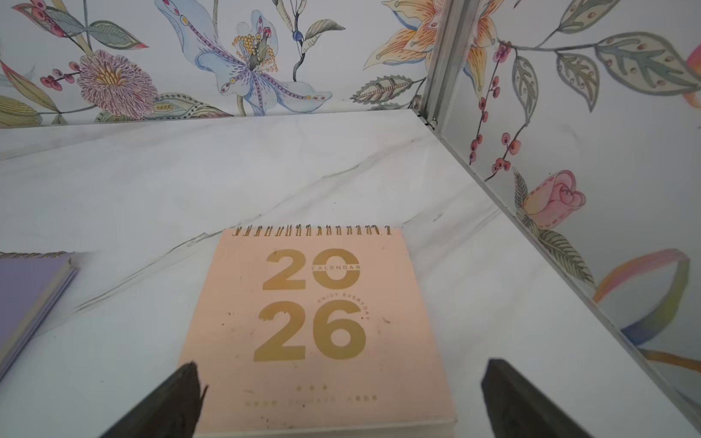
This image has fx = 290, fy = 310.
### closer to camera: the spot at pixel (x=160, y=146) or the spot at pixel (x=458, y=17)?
the spot at pixel (x=160, y=146)

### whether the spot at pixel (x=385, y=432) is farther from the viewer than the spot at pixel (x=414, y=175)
no

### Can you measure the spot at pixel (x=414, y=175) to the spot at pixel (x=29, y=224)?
37 cm

